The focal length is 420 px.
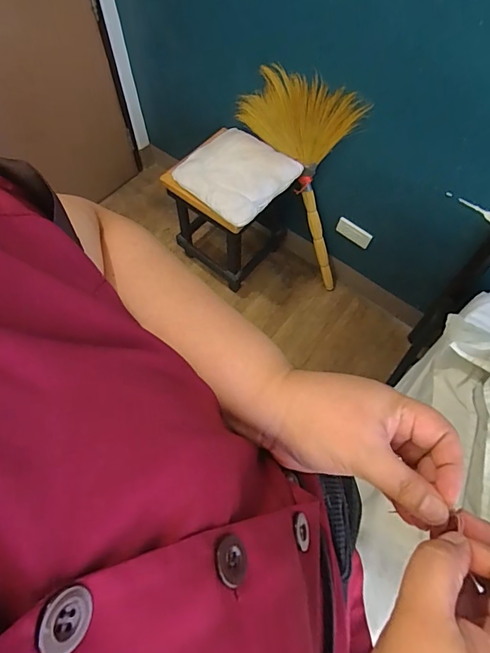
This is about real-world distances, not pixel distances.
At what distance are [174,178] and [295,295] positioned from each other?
674mm

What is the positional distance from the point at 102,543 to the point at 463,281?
1.213m

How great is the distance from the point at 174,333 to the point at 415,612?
0.208 meters

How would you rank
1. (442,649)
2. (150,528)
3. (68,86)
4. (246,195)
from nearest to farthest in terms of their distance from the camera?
(150,528)
(442,649)
(246,195)
(68,86)

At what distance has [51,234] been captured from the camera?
0.247 metres

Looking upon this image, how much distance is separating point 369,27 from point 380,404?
974mm

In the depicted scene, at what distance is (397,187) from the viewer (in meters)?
1.140

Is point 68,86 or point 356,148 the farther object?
point 68,86

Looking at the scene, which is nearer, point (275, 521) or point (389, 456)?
point (275, 521)

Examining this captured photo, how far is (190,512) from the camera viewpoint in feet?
0.679

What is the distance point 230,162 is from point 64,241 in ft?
3.535

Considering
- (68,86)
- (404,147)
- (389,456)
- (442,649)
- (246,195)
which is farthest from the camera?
(68,86)

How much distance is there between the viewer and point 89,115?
1.473 m

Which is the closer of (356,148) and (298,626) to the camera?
(298,626)

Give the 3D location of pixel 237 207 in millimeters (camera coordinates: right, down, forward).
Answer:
(-24, -357, 1192)

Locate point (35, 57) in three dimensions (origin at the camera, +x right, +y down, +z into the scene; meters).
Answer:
(-0.594, -0.765, 1.074)

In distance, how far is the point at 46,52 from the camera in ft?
3.641

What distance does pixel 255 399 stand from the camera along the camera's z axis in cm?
30.1

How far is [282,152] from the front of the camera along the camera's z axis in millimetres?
1264

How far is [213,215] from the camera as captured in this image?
122.3 centimetres

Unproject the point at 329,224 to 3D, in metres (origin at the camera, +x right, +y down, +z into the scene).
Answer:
(0.286, -0.360, 1.399)

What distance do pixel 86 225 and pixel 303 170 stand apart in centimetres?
101.9

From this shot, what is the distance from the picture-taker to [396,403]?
0.975 feet
